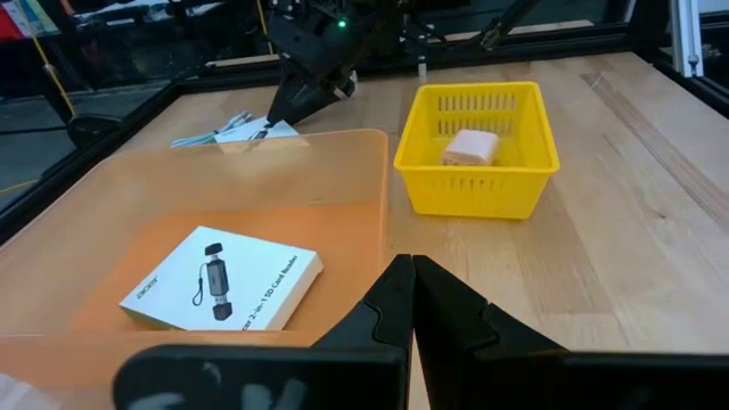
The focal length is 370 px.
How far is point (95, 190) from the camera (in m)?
0.299
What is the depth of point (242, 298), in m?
0.240
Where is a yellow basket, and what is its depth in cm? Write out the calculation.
Position in the image: (494, 191)
Edge pixels: (398, 150), (556, 150)
Size in the image = 556 - 398 = 158 px
Actual size ≈ 11.2 cm
Depth = focal length × actual size / size in the image = 370 × 11.2 / 158 = 26.2 cm
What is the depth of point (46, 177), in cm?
42.0
